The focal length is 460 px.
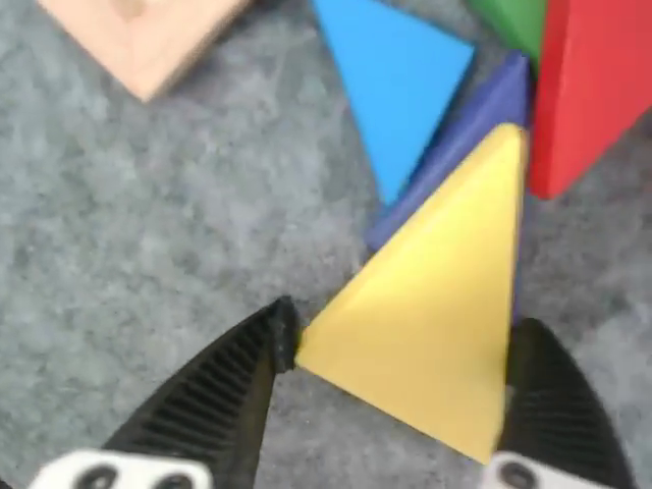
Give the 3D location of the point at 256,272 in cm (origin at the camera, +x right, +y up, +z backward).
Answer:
(-1.5, -0.8, -11.1)

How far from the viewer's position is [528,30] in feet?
0.273

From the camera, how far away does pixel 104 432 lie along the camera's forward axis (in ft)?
0.423

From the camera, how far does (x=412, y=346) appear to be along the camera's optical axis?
4.12 inches

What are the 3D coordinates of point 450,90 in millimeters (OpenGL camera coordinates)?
(25, 28, -88)

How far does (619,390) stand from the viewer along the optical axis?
5.03 inches

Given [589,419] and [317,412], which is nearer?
[589,419]

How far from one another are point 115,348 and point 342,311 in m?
0.061

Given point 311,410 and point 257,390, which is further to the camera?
point 311,410

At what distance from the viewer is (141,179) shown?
4.00 inches

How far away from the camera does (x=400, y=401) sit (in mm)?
111

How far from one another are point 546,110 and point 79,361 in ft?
0.401

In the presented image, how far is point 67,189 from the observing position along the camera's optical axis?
0.102 m

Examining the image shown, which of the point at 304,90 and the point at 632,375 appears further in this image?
the point at 632,375

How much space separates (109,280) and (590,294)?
118 millimetres

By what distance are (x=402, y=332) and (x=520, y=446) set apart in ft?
0.105

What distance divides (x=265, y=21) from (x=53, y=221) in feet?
0.211

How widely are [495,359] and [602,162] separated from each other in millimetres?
50

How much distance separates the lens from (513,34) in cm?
8.4

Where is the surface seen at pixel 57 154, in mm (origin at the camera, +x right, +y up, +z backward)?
(-56, 18, -99)

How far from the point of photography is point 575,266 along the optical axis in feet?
0.371
